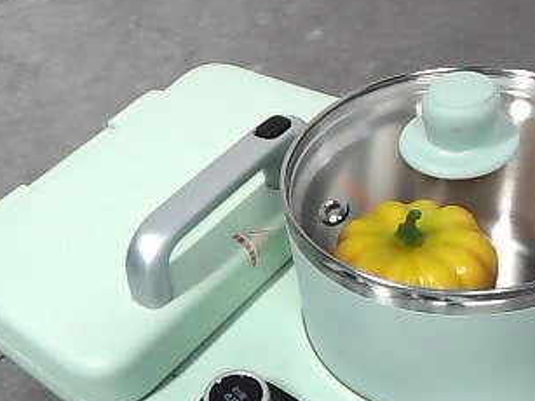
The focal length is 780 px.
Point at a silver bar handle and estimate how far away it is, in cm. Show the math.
Location: (262, 147)
Opposite edges: (130, 288), (293, 117)
Apparent size = √((293 − 130)² + (288 − 117)²) = 236 px
Real size ≈ 13.2 cm
Depth = focal length × real size / apparent size = 780 × 13.2 / 236 = 43.6 cm
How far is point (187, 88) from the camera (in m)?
0.549
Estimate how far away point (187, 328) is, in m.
0.414
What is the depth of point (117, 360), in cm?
39.6
